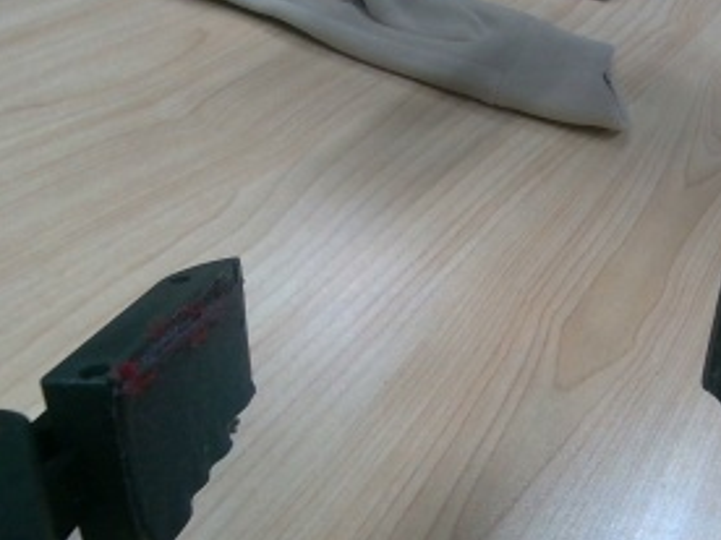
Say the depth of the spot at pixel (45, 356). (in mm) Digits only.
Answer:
168
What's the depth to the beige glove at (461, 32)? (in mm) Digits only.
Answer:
279
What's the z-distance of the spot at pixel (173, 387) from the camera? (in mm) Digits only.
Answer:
74
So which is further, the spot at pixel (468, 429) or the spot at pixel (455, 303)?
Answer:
spot at pixel (455, 303)
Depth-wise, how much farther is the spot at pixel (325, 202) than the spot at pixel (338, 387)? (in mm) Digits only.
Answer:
47
